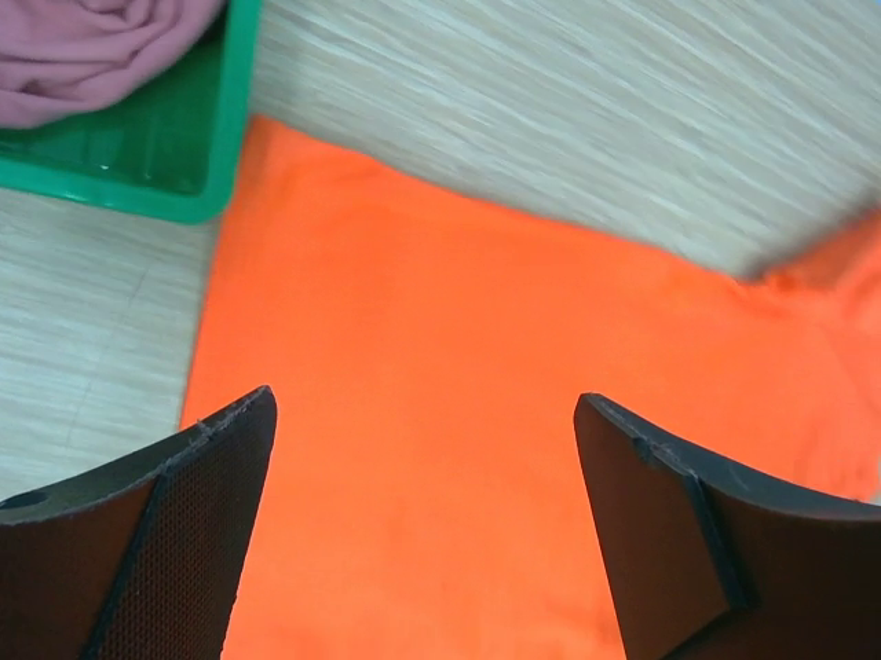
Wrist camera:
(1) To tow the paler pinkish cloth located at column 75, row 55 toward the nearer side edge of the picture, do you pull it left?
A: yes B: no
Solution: A
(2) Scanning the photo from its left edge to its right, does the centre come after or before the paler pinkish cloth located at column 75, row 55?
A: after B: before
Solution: A
